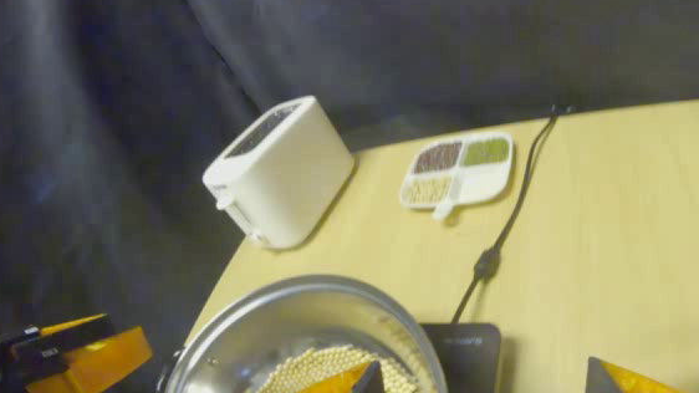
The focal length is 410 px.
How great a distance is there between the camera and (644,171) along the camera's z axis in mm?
373

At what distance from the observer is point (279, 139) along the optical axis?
527 millimetres

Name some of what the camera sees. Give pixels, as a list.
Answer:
- cable [506, 225]

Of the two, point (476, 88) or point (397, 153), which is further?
point (397, 153)

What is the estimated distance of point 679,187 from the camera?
32.8cm

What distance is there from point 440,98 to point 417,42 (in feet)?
0.377

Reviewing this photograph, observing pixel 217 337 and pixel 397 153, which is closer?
pixel 217 337

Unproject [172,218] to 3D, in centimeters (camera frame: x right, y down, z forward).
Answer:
(-31.8, 3.9, 65.5)

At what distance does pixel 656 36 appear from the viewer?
1.284 feet

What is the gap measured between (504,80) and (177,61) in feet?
1.797

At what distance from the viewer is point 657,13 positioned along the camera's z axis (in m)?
0.367

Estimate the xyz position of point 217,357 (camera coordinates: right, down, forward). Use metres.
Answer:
(-0.131, 0.157, 0.324)

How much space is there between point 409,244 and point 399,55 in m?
0.341

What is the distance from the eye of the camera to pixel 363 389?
0.123m

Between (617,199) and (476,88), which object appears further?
(476,88)

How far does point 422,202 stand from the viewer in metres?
0.494

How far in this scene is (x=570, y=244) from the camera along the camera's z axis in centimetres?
35.4

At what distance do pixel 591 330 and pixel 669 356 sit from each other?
7.5 cm
